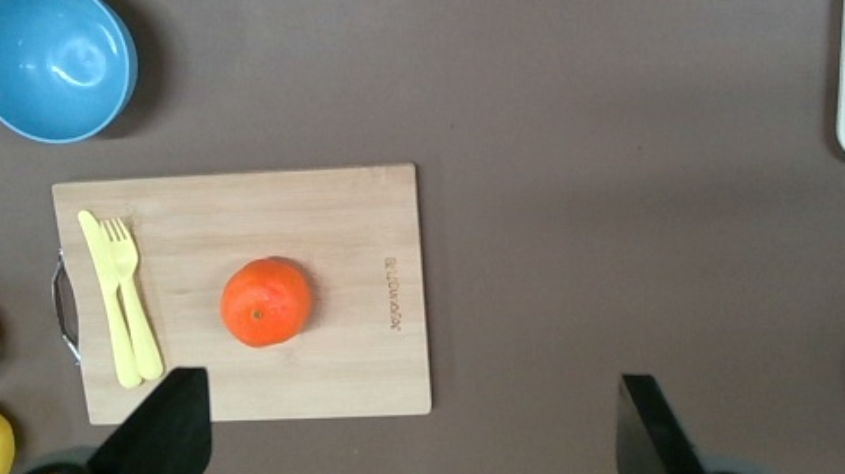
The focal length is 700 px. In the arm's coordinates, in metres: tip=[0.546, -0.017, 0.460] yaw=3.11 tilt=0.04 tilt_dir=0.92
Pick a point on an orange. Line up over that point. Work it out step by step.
Orange: at (267, 299)
Going straight down, the gripper lands at: (460, 155)
Offset right in the picture ≈ -0.163 m
Offset up in the picture ≈ -0.109 m
Picture right, in the arm's axes = (cos(yaw), sin(yaw)) = (cos(3.11), sin(3.11)) = (-1.000, 0.032)
Picture up, in the arm's axes = (-sin(yaw), cos(yaw)) = (-0.032, -1.000)
Move = offset right × picture right + offset up × picture up = -0.163 × (-1.000, 0.032) + (-0.109) × (-0.032, -1.000) = (0.166, 0.104) m
Goal = tip + move = (0.546, -0.017) + (0.166, 0.104) = (0.712, 0.087) m
Distance to move = √(0.166² + 0.104²) = 0.196 m
Lined up before the move (within 0.02 m)? 0.196 ≥ 0.02, so no
